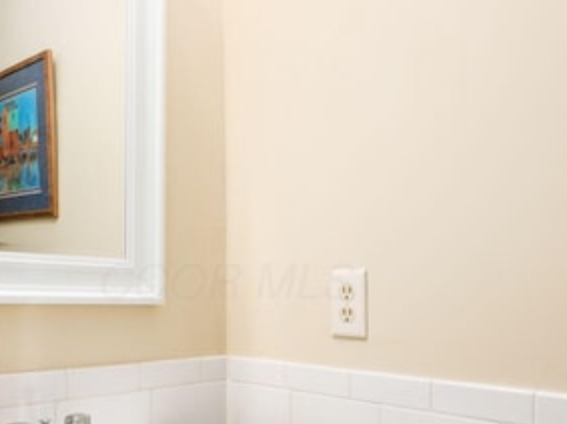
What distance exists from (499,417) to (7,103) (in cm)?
89

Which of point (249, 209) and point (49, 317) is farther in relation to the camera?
point (249, 209)

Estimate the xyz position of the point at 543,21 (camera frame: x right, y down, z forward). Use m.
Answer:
(0.34, -0.25, 0.84)

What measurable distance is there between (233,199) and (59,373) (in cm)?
50

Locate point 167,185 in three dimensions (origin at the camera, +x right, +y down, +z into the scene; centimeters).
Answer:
(-23, -5, 114)

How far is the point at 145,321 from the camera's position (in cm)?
106

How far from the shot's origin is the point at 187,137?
1.19 m

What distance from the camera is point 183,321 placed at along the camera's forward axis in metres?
1.12

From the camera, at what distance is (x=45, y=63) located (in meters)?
1.00

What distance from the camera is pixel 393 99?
0.98 m

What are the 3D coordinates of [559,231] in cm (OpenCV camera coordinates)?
(35, 3, 80)

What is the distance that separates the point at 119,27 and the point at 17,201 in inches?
15.5

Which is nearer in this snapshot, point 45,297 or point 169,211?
point 45,297

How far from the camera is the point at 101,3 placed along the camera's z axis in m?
1.09

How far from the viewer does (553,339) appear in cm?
79

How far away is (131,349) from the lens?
1.03 m

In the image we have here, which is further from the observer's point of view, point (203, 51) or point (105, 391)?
point (203, 51)

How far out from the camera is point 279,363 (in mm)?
1088

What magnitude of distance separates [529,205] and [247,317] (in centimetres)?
57

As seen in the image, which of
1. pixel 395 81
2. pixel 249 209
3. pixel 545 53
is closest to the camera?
pixel 545 53

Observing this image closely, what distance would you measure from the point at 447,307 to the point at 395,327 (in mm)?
92

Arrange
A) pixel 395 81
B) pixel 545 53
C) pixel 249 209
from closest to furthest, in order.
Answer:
pixel 545 53 < pixel 395 81 < pixel 249 209

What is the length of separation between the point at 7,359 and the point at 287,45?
29.9 inches
